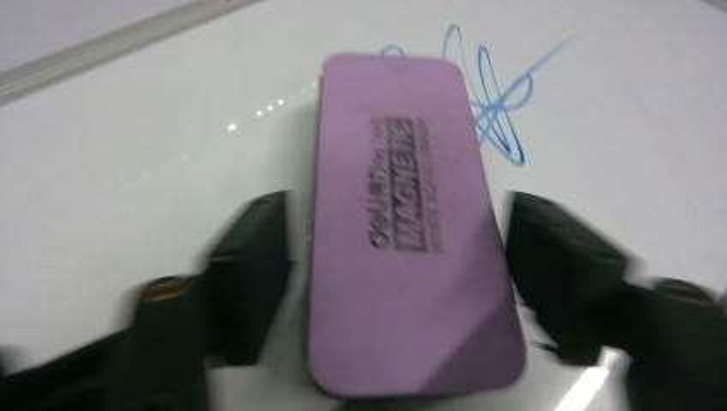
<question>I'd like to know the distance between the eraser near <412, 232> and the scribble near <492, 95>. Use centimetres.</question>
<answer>About 11.1 cm, straight-line.</answer>
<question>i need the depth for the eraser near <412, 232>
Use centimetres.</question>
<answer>It's roughly 8.7 cm from the lens.</answer>
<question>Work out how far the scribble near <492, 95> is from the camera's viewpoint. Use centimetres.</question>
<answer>Roughly 17.0 cm from the viewpoint.</answer>
